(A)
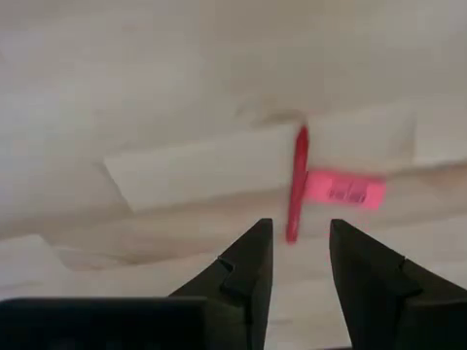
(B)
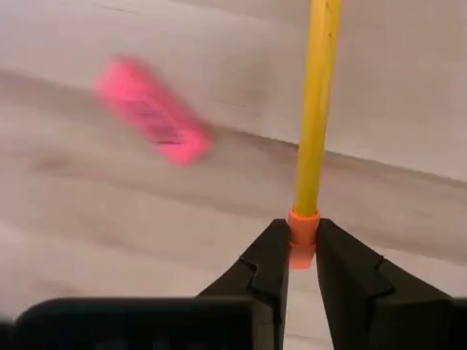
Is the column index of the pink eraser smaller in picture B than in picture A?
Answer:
yes
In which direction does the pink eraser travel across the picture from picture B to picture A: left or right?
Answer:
right
